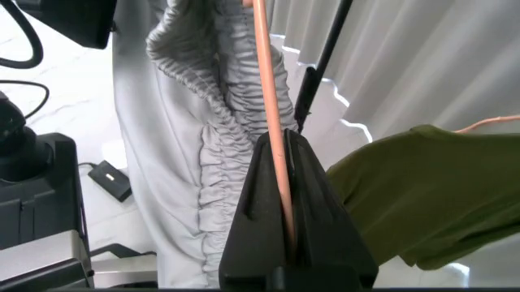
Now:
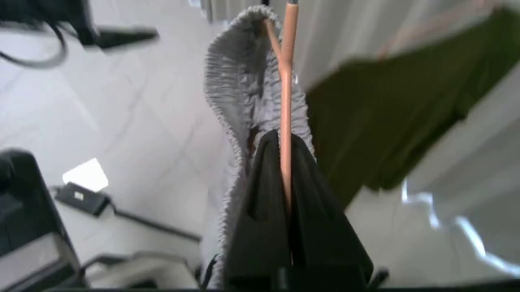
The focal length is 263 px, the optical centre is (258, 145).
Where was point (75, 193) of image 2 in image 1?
[107, 174]
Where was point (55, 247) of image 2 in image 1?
[71, 245]
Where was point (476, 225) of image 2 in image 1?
out of view
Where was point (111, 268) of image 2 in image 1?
[120, 260]
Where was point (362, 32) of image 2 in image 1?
[428, 76]
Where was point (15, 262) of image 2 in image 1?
[33, 250]
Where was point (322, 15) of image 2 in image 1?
[388, 50]
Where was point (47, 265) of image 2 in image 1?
[59, 261]
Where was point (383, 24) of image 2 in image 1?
[454, 74]
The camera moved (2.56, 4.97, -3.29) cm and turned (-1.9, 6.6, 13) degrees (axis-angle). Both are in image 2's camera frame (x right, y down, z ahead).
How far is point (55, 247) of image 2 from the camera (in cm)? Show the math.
Same point in image 1: (71, 245)
Lens distortion: small
With the camera's turn undone = (71, 245) rotated by (1.9, -6.6, -13) degrees = (54, 289)
Disparity in y = 289 - 247 = 42 px
Pixels from centre = 289 - 145 = 144 px
Depth = (focal length × move down - pixels from centre × move ahead) / disparity = (263 × 4.97 - 144 × (-3.29)) / 42 = (1307.11 - (-473.76)) / 42 = 1780.87 / 42 = 42.4 cm
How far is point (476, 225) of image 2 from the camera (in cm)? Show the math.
Same point in image 1: out of view, so can't triangulate
Depth by eye ≈ 111.9 cm
